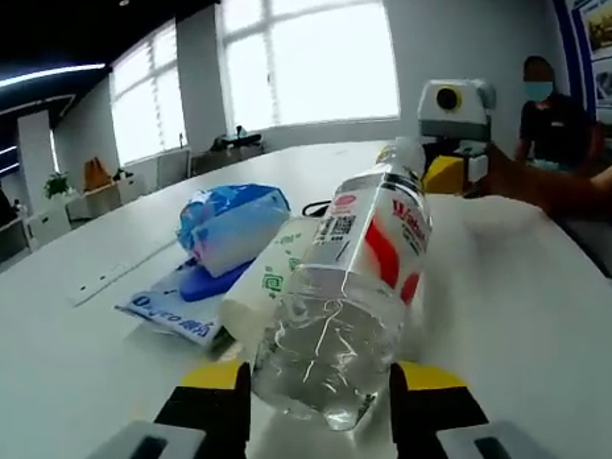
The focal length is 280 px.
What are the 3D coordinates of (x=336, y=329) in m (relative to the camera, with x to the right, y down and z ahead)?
(0.012, 0.038, 0.103)

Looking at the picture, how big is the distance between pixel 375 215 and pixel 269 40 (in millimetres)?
2894

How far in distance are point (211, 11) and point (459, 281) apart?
11.625 feet

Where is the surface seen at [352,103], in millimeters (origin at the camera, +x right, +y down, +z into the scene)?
(391, -1097, 2242)

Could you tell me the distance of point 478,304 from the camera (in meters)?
0.19

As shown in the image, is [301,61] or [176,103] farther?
[176,103]

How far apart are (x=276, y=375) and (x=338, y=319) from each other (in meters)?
0.03

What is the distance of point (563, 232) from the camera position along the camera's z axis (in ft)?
0.85

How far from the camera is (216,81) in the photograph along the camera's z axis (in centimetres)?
263.9

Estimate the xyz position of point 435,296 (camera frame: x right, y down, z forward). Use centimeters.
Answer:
(10.7, 5.5, 21.0)

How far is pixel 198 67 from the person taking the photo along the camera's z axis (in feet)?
8.77

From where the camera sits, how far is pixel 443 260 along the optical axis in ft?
0.85

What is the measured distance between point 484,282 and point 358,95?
91.88 inches

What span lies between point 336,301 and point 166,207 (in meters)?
0.71

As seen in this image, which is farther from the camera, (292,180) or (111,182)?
(111,182)

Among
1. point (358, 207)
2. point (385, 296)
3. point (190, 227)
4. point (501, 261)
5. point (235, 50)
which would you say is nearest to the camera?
point (385, 296)

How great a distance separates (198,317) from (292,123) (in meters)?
2.58

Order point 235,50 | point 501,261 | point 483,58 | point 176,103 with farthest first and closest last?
point 176,103 → point 235,50 → point 483,58 → point 501,261

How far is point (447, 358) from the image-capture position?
5.85 inches

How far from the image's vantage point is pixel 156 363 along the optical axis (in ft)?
0.58

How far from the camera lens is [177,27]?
2589 mm

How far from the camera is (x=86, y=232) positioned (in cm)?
62.6
